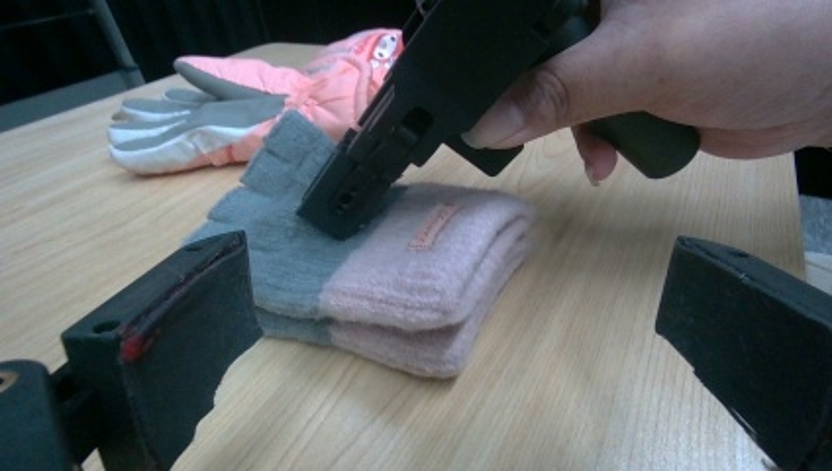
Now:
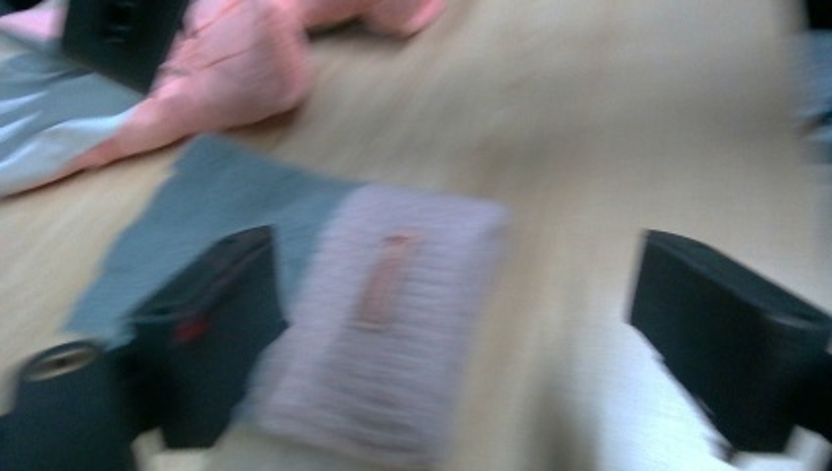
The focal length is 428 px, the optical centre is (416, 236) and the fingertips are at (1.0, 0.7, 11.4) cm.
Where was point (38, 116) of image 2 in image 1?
[185, 123]
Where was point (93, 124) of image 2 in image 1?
[223, 131]
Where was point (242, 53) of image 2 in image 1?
[345, 99]
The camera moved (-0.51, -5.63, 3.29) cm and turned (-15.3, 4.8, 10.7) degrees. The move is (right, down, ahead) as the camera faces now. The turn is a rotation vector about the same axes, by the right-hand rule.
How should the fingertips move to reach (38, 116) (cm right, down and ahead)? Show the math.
In image 1: (185, 123)
Lens distortion: small
Corrected for the turn = (185, 123) rotated by (15.3, -4.8, -10.7) degrees = (77, 37)
Shift in y = 37 − 116 = -79 px
Pixels from centre = 37 − 236 = -199 px
Depth = (focal length × move down − pixels from centre × move ahead) ÷ shift = (428 × (-5.63) − (-199) × 3.29) ÷ (-79) = (-2409.64 − (-654.71)) ÷ (-79) = -1754.93 ÷ (-79) = 22.2 cm
Right of the camera ≈ -19.8 cm
Down from the camera ≈ -6.3 cm
From the fingertips = (right, down, depth) − fingertips = (-19.8, -6.3, 22.2) − (1.0, 0.7, 11.4) = (-20.8, -7.0, 10.8) cm
If I closed now, would that point be between the fingertips? no
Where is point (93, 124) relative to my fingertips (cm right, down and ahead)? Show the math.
In image 1: (223, 131)
Lens distortion: small
Corrected for the turn = (223, 131) rotated by (15.3, -4.8, -10.7) degrees = (125, 39)
Shift in y = 39 − 124 = -85 px
Pixels from centre = 39 − 236 = -197 px
Depth = (focal length × move down − pixels from centre × move ahead) ÷ shift = (428 × (-5.63) − (-197) × 3.29) ÷ (-85) = (-2409.64 − (-648.13)) ÷ (-85) = -1761.51 ÷ (-85) = 20.7 cm
Right of the camera ≈ -15.8 cm
Down from the camera ≈ -5.5 cm
From the fingertips = (right, down, depth) − fingertips = (-15.8, -5.5, 20.7) − (1.0, 0.7, 11.4) = (-16.8, -6.2, 9.3) cm
If I closed now, would that point be between the fingertips? no
